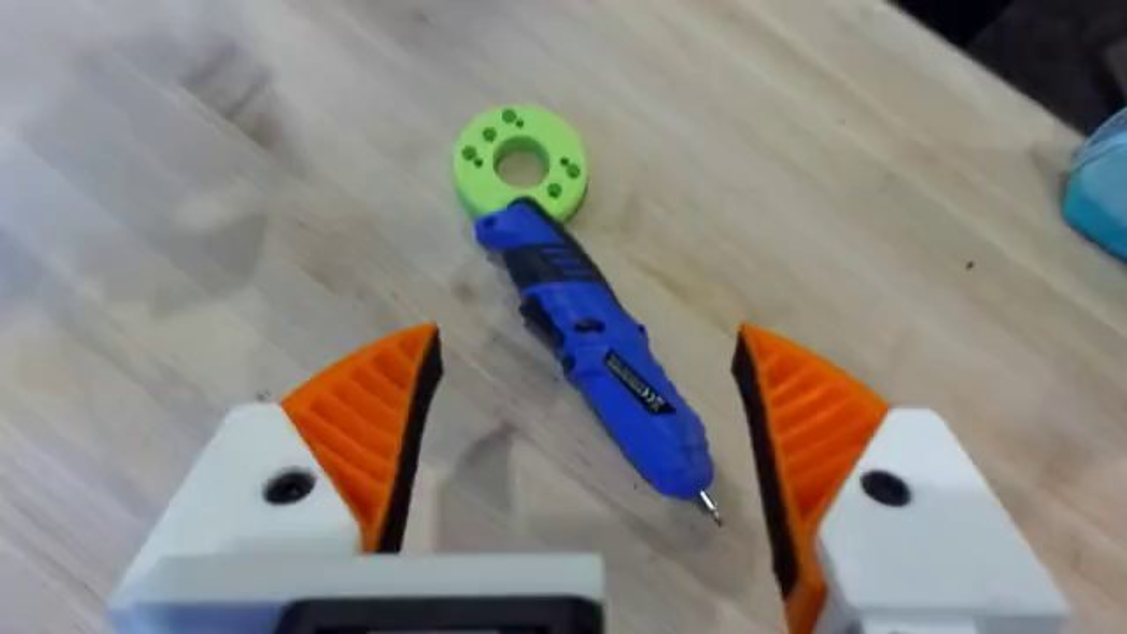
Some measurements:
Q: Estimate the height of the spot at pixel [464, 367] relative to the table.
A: 0.000 m
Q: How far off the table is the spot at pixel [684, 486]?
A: 0.038 m
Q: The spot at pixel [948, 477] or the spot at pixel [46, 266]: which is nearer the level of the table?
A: the spot at pixel [46, 266]
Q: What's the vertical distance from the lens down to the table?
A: 0.398 m
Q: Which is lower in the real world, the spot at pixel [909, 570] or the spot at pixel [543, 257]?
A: the spot at pixel [543, 257]
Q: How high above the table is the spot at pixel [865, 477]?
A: 0.304 m
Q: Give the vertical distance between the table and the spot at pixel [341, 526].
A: 0.303 m
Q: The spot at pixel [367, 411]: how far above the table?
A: 0.280 m
